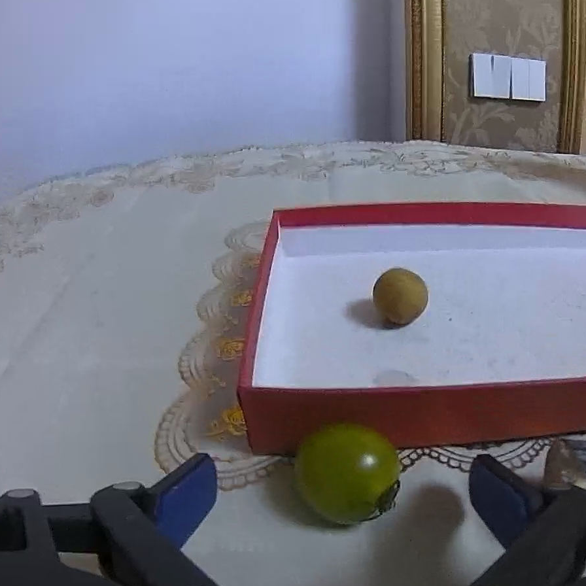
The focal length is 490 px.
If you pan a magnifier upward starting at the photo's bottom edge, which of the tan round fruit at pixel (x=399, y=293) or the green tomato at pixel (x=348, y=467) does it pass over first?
The green tomato

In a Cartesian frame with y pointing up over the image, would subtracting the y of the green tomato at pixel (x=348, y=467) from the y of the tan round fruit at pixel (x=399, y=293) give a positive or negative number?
Positive

